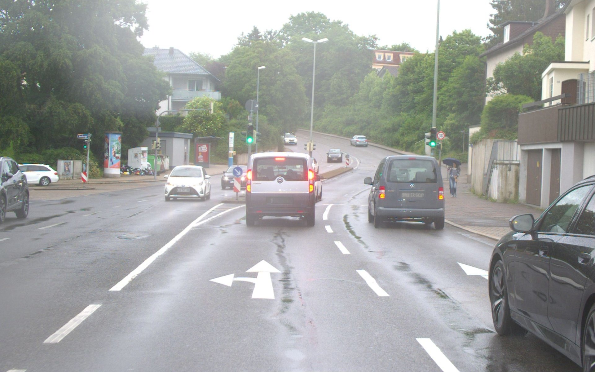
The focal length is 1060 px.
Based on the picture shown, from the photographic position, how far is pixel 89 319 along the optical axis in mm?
10486

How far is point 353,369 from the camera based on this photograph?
26.4ft

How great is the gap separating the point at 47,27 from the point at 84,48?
315 cm

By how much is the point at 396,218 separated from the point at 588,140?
33.3 ft

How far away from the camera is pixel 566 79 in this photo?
46.5m

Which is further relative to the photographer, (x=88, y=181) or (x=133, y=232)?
(x=88, y=181)

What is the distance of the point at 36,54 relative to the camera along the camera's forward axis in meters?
73.3

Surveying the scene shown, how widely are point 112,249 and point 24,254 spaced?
1.88 metres

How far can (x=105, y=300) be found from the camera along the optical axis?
11820 millimetres

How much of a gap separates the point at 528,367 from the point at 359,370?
1.33 meters

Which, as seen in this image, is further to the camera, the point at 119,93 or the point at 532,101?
the point at 119,93

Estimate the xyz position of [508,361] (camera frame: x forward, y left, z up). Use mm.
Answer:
(9488, -1898, -1593)

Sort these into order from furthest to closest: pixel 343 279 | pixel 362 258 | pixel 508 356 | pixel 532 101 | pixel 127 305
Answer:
pixel 532 101, pixel 362 258, pixel 343 279, pixel 127 305, pixel 508 356

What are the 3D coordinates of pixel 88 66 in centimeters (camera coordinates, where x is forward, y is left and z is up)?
(7577, 1474, 822)

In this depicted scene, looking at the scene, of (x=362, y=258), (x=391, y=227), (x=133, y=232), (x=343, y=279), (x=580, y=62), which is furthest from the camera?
(x=580, y=62)

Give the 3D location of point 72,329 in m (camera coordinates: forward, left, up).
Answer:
(9.89, 2.08, -1.36)

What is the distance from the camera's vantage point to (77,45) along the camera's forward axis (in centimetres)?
7472

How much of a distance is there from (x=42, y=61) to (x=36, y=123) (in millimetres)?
4272

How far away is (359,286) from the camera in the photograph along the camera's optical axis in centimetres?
1358

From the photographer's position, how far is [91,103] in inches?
2954

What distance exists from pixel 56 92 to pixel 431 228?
182 ft

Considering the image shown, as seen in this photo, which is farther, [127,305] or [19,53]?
[19,53]

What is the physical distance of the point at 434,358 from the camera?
848cm
